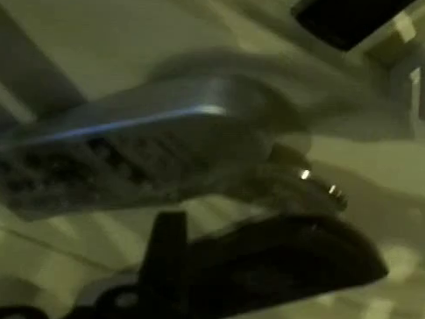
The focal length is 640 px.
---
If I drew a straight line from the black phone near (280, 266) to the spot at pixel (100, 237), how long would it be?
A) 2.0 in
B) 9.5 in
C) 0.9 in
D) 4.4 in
D) 4.4 in
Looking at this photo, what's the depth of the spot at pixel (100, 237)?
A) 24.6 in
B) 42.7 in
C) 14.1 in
C) 14.1 in
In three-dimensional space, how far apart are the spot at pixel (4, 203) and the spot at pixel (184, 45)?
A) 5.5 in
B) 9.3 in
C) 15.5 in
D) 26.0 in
A) 5.5 in
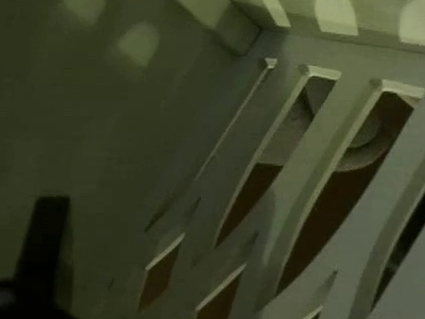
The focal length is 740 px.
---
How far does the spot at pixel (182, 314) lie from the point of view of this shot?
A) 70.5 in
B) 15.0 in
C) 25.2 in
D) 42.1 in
B) 15.0 in
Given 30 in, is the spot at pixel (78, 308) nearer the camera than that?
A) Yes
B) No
A) Yes
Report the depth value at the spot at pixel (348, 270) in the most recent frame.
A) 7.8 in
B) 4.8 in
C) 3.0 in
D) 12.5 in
D) 12.5 in
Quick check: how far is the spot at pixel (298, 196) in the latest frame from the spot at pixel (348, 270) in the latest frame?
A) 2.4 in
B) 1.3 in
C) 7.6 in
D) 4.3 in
A) 2.4 in
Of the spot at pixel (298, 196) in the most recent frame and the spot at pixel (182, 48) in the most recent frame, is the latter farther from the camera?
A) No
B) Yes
B) Yes
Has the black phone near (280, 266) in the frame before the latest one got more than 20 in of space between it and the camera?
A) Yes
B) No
B) No
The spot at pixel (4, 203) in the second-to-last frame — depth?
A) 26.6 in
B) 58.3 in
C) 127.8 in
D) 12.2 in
D) 12.2 in
